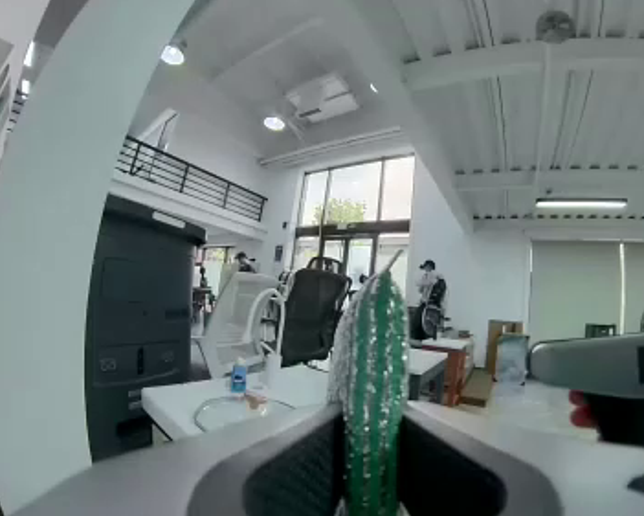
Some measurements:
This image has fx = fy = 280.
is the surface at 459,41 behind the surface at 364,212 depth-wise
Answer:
Nope
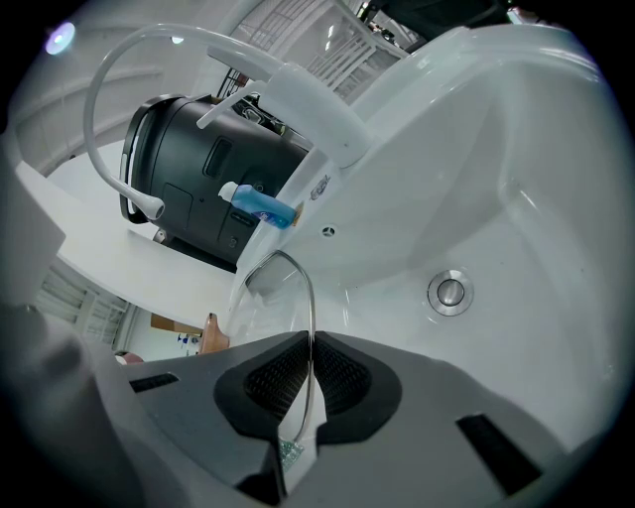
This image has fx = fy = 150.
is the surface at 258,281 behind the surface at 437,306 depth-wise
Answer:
Yep
